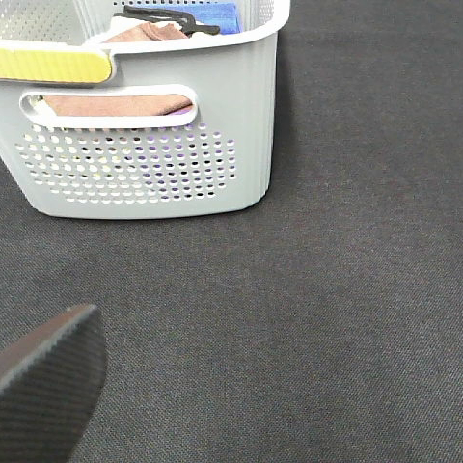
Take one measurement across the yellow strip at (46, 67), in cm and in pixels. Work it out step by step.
Real span ≈ 1.9 cm
Opposite edges: (46, 50), (46, 81)
Apparent span = 81 − 50 = 31 px
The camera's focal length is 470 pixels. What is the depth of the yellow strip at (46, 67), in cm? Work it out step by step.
Distance = focal length × real span ÷ apparent span = 470 × 1.9 ÷ 31 = 28.8 cm
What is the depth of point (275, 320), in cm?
37.7
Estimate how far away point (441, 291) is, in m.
0.399
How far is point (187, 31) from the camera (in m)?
0.520
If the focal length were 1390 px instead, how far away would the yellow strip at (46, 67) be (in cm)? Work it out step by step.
Distance = focal length × real span ÷ apparent span = 1390 × 1.9 ÷ 31 = 85.2 cm
